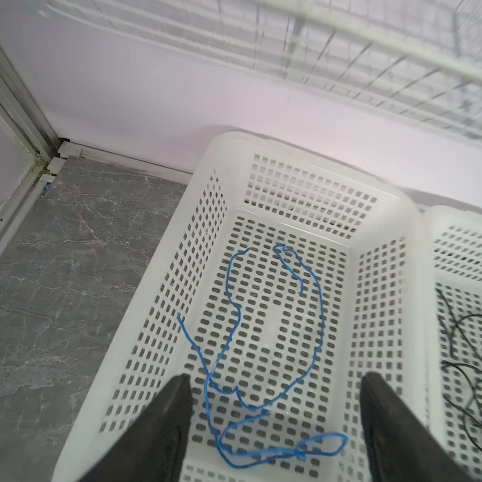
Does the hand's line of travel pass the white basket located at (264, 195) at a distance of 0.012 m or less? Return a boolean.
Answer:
False
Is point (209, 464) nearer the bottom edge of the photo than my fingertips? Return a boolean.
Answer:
True
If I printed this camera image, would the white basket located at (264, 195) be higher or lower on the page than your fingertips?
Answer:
Higher
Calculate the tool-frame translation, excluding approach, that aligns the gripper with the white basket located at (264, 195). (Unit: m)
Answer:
Left 0.004 m, down 0.031 m
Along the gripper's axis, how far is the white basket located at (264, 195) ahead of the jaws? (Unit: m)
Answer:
0.296 m
